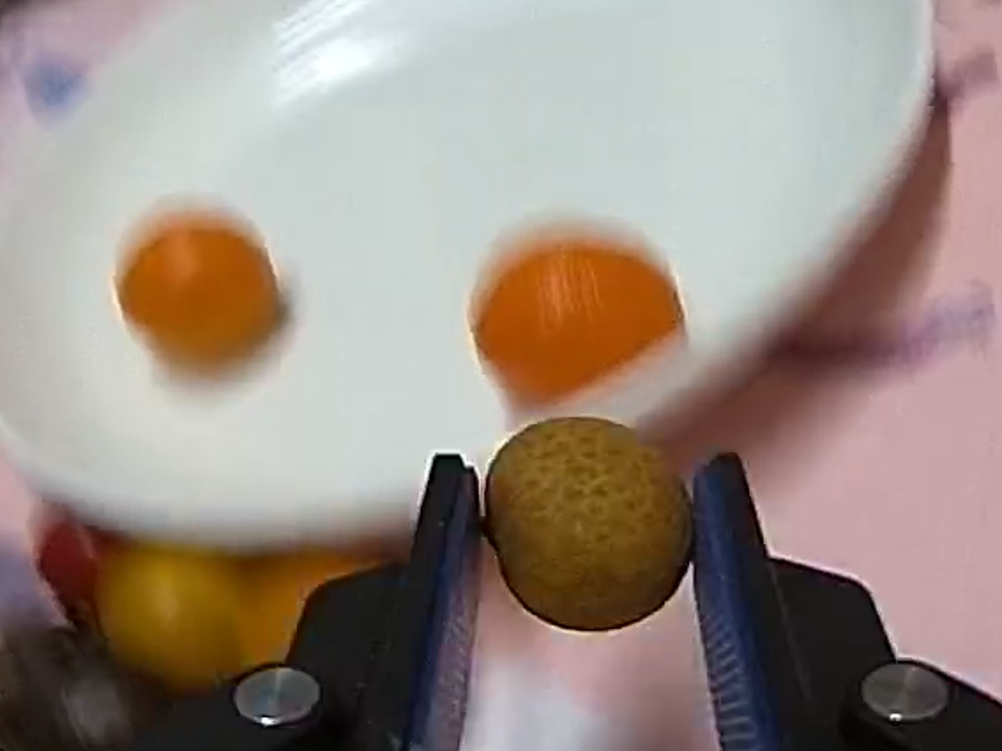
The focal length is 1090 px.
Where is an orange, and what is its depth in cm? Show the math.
Position in the image: (564, 308)
Opposite edges: (479, 354), (658, 265)
Span in the image = sqrt((658 - 479)^2 + (354 - 265)^2) = 200 px
Actual span ≈ 3.7 cm
Distance from the camera = focal length * actual span / span in the image = 1090 * 3.7 / 200 = 20.2 cm
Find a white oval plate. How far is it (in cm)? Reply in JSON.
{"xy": [672, 45], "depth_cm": 29.6}
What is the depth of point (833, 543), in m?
0.180
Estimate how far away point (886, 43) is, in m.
0.236
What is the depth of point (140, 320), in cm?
23.7
